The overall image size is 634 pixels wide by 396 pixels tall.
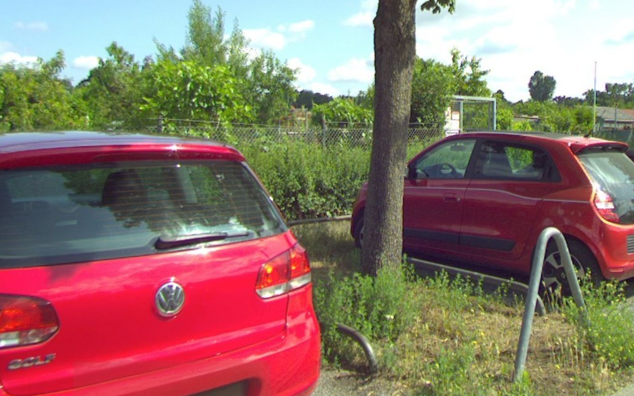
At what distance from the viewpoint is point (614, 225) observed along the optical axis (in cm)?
533

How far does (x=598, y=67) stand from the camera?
28.6 metres

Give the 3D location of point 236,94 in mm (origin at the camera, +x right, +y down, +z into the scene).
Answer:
(-2074, -2575, 15981)

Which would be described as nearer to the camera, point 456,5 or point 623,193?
point 456,5

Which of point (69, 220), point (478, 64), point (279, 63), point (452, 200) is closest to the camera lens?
point (69, 220)

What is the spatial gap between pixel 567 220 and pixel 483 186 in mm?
957

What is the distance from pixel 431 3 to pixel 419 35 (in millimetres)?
276

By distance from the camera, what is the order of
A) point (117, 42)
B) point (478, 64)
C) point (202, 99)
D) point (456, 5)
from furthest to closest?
point (478, 64) → point (117, 42) → point (202, 99) → point (456, 5)

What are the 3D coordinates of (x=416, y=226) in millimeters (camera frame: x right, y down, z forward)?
(1122, 303, 6924)

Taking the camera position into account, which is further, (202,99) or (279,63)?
(279,63)

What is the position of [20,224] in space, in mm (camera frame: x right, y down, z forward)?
(-1629, 134, 3549)

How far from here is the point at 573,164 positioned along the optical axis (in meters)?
5.63

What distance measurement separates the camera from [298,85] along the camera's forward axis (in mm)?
16816

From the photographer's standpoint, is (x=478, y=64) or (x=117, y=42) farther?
(x=478, y=64)

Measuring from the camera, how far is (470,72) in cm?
2181

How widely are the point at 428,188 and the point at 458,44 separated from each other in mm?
17397

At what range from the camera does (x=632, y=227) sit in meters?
5.40

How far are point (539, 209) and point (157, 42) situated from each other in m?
29.8

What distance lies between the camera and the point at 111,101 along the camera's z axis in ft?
62.1

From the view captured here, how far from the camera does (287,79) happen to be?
1689 centimetres

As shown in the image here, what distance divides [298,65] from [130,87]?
501 cm

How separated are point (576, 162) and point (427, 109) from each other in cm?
809

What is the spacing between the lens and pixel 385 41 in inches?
195
